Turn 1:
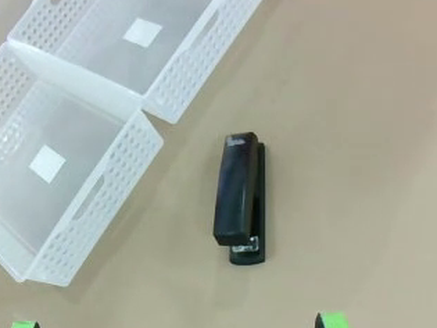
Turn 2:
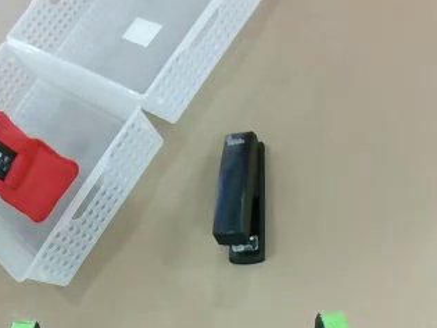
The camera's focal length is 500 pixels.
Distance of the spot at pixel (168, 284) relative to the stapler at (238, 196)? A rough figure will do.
118 mm
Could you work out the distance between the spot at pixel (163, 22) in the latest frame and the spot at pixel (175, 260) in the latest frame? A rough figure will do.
312 mm
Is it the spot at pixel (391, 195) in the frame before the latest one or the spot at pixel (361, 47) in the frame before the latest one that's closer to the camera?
The spot at pixel (391, 195) in the frame before the latest one
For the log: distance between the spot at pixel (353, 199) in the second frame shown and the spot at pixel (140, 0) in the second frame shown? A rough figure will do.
408 mm
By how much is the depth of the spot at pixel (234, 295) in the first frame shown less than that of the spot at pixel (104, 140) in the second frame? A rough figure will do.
134 mm
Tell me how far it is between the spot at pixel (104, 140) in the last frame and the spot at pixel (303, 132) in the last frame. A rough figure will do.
232 mm
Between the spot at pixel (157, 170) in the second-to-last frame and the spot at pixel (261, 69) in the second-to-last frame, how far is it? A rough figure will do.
156 mm
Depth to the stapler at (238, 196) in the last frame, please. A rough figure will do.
424 mm
